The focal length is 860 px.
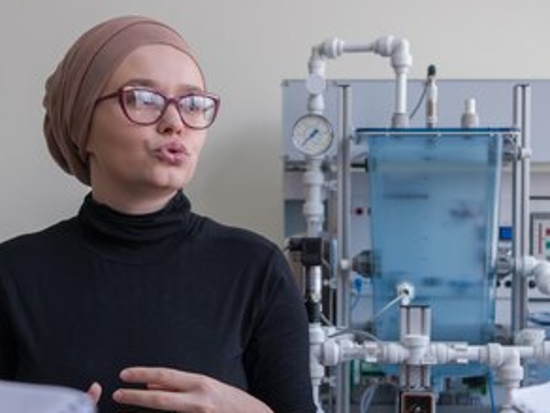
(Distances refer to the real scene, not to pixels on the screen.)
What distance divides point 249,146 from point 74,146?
1.39 metres

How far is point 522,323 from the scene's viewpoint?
2042 mm

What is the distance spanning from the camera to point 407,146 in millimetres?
2010

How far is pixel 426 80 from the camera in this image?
2267 millimetres

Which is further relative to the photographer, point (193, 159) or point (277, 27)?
point (277, 27)

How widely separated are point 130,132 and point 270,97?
1.50 meters

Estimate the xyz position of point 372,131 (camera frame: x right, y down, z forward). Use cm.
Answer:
(22, -17, 201)

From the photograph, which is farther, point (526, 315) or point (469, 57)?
point (469, 57)

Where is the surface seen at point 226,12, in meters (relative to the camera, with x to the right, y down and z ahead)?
(-0.14, -0.57, 2.58)

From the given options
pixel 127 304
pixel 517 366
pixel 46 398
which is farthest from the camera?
pixel 517 366

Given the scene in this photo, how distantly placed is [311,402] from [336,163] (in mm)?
1166

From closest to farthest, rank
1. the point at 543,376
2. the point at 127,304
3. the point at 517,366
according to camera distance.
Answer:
the point at 127,304
the point at 517,366
the point at 543,376

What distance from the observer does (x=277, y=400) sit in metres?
1.10

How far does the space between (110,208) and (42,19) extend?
164 centimetres

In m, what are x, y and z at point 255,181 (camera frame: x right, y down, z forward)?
(-0.06, -0.07, 2.57)

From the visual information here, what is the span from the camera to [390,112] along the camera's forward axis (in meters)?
2.36

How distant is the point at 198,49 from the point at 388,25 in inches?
22.2

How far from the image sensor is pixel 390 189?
2.01 metres

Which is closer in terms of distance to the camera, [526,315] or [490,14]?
[526,315]

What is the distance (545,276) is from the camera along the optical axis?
1964 mm

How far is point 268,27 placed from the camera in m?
2.58

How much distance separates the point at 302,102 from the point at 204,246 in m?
1.23

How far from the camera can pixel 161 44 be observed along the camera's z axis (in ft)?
3.75
